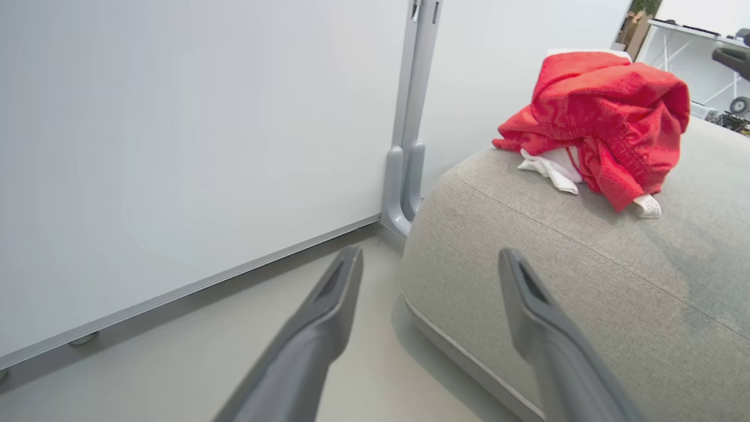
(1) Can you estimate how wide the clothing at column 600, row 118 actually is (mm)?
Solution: 164
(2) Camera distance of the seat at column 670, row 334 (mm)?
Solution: 305
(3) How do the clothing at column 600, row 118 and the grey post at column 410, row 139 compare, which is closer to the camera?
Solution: clothing
